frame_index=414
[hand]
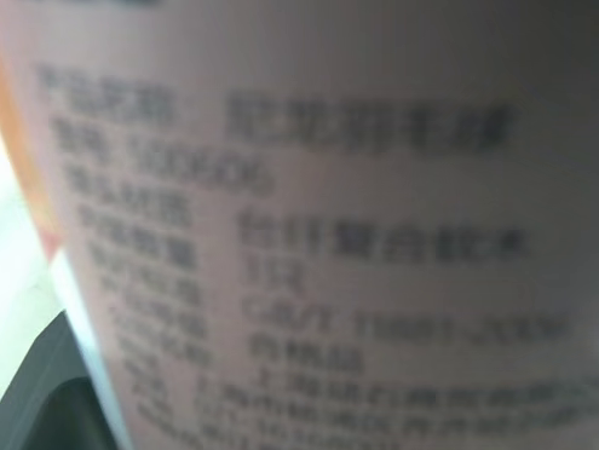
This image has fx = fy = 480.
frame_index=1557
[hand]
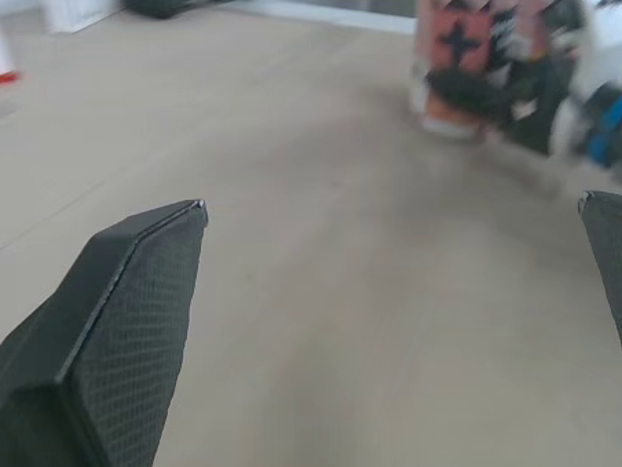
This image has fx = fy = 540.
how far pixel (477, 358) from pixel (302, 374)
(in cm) 7.0 centimeters
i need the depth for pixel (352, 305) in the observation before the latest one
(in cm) 4.9 centimeters
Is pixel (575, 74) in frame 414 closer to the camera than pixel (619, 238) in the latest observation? yes
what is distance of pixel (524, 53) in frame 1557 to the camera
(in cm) 36.7 centimeters
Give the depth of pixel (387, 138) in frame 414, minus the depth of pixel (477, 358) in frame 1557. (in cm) -17.7 centimeters
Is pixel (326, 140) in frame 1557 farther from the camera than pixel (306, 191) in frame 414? yes
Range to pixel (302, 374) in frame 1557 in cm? 21.2 centimeters
